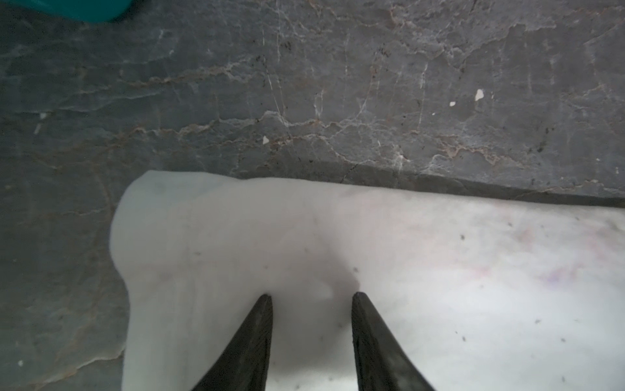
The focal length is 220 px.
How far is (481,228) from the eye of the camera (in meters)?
0.105

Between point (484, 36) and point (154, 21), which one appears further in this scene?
point (484, 36)

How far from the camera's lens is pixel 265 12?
103 mm

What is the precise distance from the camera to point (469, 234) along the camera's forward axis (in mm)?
104

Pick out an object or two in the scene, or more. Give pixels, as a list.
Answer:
- teal basket (68, 8)

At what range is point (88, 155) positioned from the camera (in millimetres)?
91

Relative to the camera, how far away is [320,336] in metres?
0.095

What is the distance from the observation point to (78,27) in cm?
9.2

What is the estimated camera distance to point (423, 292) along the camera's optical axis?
0.100 metres

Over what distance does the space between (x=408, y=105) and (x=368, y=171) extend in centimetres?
3.8

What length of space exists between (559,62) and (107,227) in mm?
242

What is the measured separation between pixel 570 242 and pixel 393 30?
13.2 cm

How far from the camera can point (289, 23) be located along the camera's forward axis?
0.104 meters

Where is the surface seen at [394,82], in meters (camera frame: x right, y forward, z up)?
(0.041, 0.110, 0.050)

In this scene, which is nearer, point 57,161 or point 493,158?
point 57,161

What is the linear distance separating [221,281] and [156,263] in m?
0.027

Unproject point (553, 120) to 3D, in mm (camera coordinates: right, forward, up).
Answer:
(135, 121, 35)
